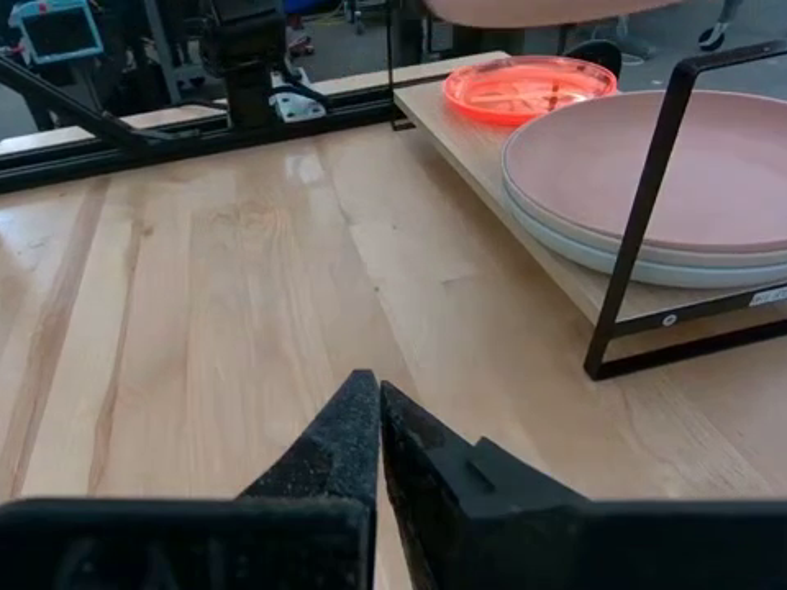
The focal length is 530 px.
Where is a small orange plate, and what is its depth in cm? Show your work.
Pixel: (528, 86)
Endpoints: (448, 106), (614, 74)
Span in pixels = √((614 - 448)² + (106 - 74)²) = 169 px
Real span ≈ 15.1 cm
Distance from the camera = focal length × real span / span in pixels = 530 × 15.1 / 169 = 47.4 cm
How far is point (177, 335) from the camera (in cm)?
37.9
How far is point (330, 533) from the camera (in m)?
0.04
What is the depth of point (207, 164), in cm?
59.3
